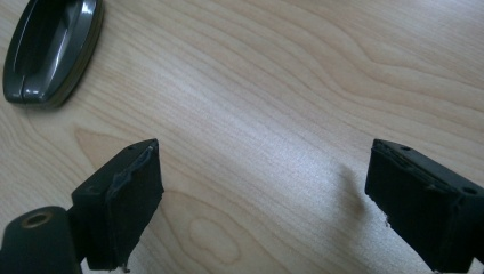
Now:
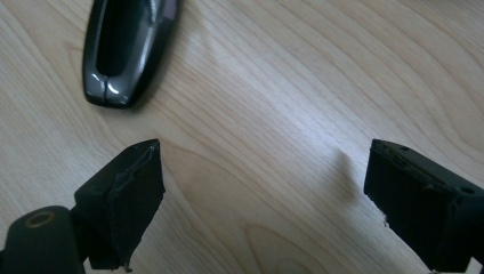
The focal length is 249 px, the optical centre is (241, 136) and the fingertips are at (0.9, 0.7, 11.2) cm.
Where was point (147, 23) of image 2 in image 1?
[62, 33]
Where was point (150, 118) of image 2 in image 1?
[70, 113]
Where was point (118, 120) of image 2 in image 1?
[40, 119]
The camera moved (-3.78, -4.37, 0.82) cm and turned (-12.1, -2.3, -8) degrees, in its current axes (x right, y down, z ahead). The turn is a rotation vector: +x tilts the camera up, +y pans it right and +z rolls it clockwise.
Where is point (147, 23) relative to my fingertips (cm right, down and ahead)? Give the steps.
Match in image 1: (62, 33)
Lens distortion: small
With the camera's turn undone = (62, 33) rotated by (12.1, 2.3, 8) degrees = (76, -59)
Parallax in y = -59 - 23 = -82 px
Pixels from centre = -59 - 136 = -195 px
Depth = (focal length * move down - pixels from centre * move ahead) / parallax = (249 * (-4.37) - (-195) * 0.82) / (-82) = (-1088.13 - (-159.9)) / (-82) = -928.23 / (-82) = 11.3 cm
Right of the camera = (x - centre x) * depth / focal length = (147 - 241) * 11.3 / 249 = -4.3 cm
Down from the camera = (y - centre y) * depth / focal length = (23 - 136) * 11.3 / 249 = -5.1 cm
Offset = (right, down, depth) - fingertips = (-4.3, -5.1, 11.3) - (0.9, 0.7, 11.2) = (-5.2, -5.8, 0.1) cm
Between the fingers? no
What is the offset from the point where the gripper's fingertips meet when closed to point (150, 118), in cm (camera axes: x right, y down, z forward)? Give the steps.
Match in image 1: (70, 113)
Lens distortion: small
With the camera's turn undone = (70, 113) rotated by (12.1, 2.3, 8) degrees = (84, 36)
Parallax in y = 36 - 118 = -82 px
Pixels from centre = 36 - 136 = -100 px
Depth = (focal length * move down - pixels from centre * move ahead) / parallax = (249 * (-4.37) - (-100) * 0.82) / (-82) = (-1088.13 - (-82)) / (-82) = -1006.13 / (-82) = 12.3 cm
Right of the camera = (x - centre x) * depth / focal length = (150 - 241) * 12.3 / 249 = -4.5 cm
Down from the camera = (y - centre y) * depth / focal length = (118 - 136) * 12.3 / 249 = -0.9 cm
Offset = (right, down, depth) - fingertips = (-4.5, -0.9, 12.3) - (0.9, 0.7, 11.2) = (-5.4, -1.6, 1.1) cm
Between the fingers? no
